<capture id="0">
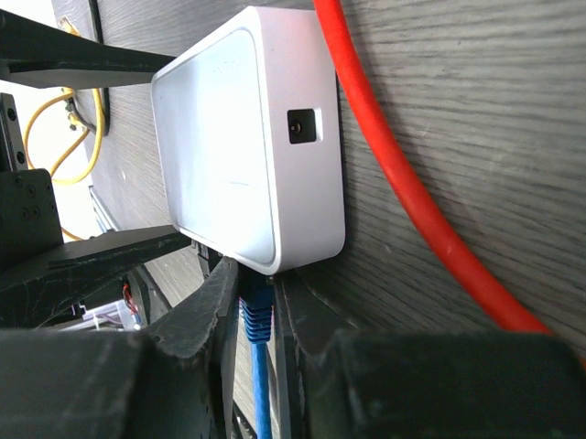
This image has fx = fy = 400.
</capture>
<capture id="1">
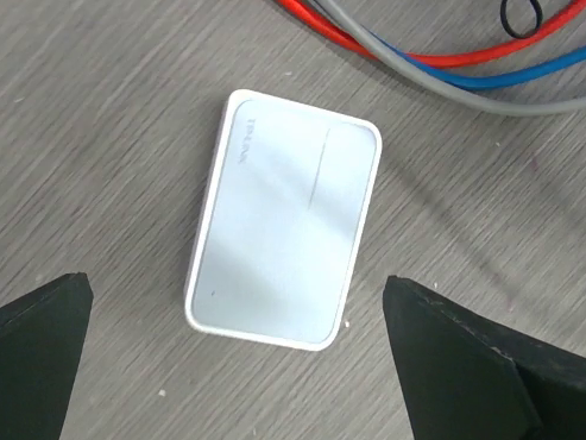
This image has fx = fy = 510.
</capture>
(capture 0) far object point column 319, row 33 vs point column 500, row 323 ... point column 319, row 33
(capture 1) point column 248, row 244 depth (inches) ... 8.5
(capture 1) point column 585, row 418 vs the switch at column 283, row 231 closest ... point column 585, row 418
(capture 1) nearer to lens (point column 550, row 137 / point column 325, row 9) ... point column 325, row 9
